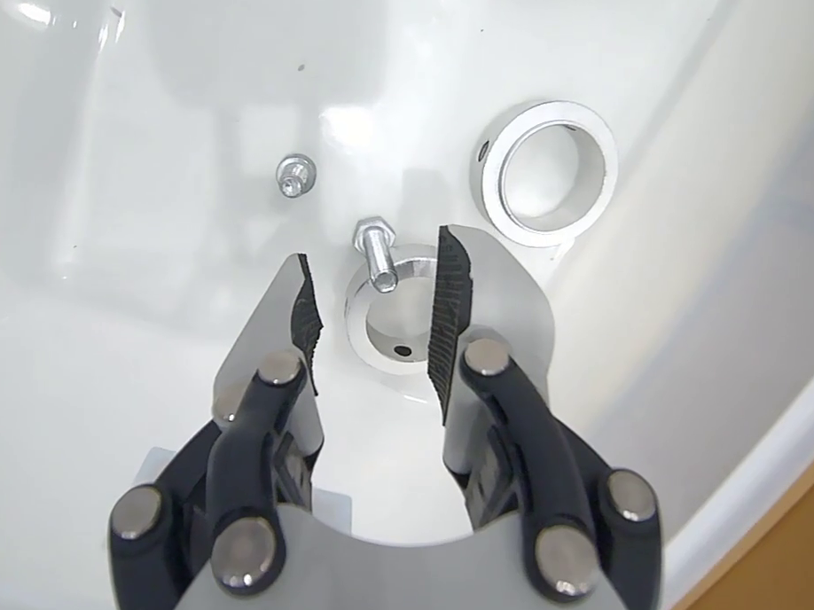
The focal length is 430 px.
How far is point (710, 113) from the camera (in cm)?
15.6
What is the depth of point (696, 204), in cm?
17.0
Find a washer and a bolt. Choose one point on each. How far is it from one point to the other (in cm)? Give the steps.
Washer: pixel (595, 181), depth ≈ 14.9 cm
Bolt: pixel (374, 236), depth ≈ 14.8 cm
Gap across the image ≈ 8.0 cm
Depth gap = 14.9 − 14.8 = 0.1 cm
Total distance = √(gap across the image² + depth gap²) = √(8.0² + 0.1²) = 8.0 cm
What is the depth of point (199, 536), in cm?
6.4
